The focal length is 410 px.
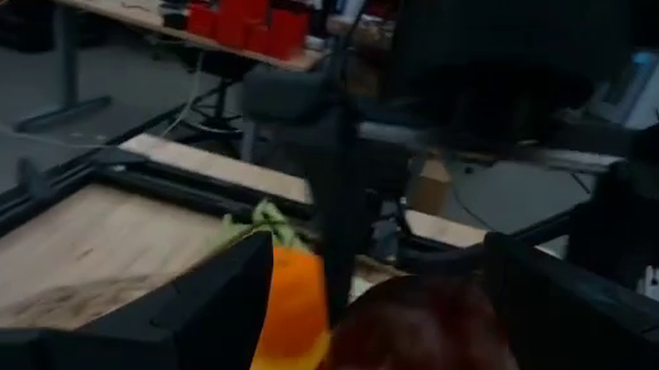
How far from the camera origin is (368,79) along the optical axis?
2.309 m

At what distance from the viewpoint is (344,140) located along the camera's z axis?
0.155m

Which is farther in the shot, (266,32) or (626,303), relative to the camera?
(266,32)

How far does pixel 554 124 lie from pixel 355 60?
2241 mm

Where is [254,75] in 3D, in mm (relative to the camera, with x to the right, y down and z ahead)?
(-29, -42, 160)

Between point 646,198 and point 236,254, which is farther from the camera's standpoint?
point 646,198

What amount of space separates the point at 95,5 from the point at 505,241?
2.460 m

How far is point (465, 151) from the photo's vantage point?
0.497 ft

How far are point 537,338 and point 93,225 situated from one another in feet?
1.720

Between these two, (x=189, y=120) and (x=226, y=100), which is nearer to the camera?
(x=189, y=120)

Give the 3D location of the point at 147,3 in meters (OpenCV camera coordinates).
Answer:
(-1.036, -1.039, 2.381)

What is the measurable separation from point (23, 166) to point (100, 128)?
7.900ft

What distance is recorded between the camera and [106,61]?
3.783m

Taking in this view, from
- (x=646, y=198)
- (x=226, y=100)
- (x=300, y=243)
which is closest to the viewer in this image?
(x=646, y=198)

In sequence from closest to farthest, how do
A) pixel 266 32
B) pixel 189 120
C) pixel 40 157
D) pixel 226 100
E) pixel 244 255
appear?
pixel 244 255 < pixel 266 32 < pixel 40 157 < pixel 189 120 < pixel 226 100

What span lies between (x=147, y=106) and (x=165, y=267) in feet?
9.782

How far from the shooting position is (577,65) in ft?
0.306

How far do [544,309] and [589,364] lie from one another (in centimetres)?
1.3

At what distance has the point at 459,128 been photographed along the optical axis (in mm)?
148

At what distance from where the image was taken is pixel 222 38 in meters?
1.962

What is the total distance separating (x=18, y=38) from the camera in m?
3.403

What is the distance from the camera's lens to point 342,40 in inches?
84.11

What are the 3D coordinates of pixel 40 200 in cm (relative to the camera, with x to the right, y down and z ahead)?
(-33.5, 1.8, 49.0)
